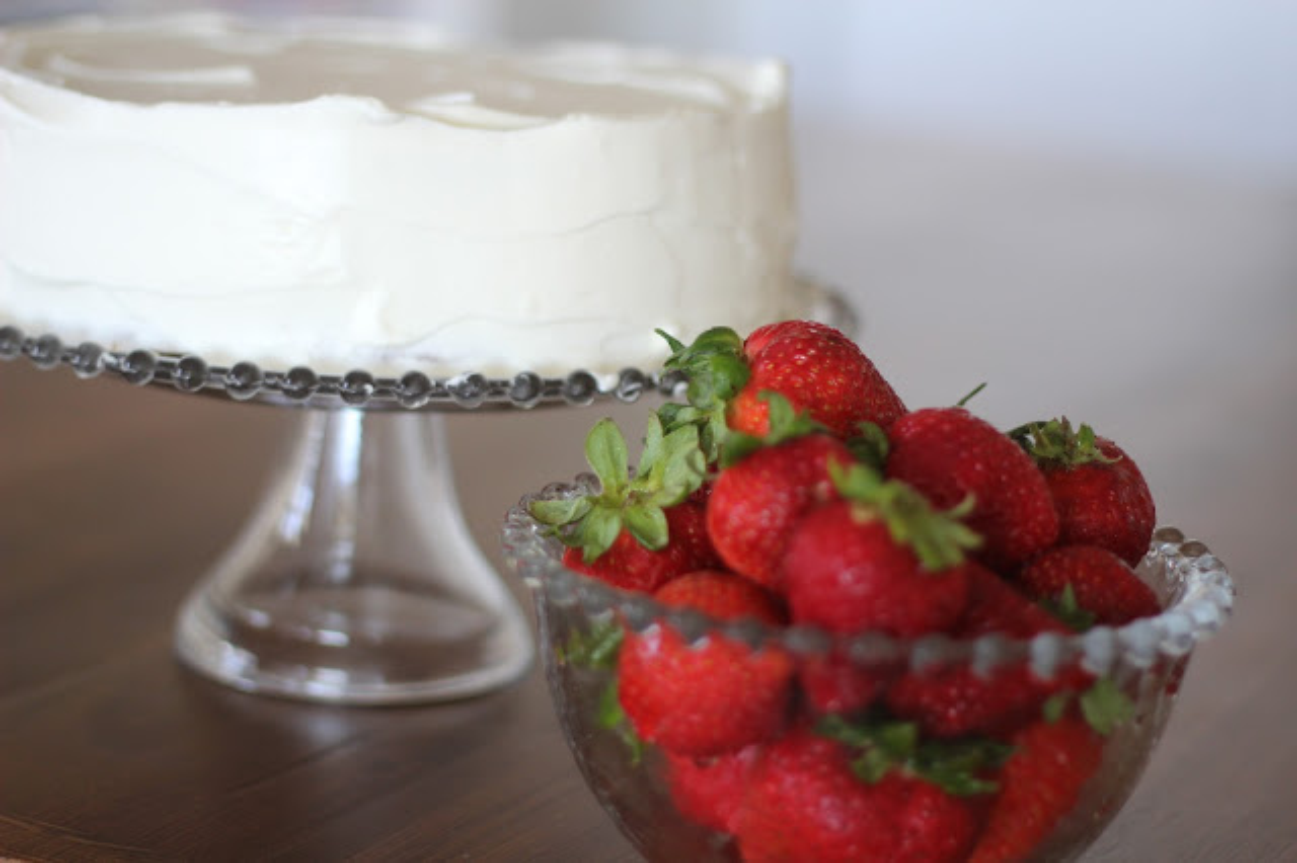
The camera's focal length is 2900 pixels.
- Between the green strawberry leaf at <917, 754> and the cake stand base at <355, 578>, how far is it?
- approximately 13.1 in
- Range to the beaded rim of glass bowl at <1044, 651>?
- approximately 20.6 in
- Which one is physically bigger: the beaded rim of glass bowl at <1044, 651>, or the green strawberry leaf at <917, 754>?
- the beaded rim of glass bowl
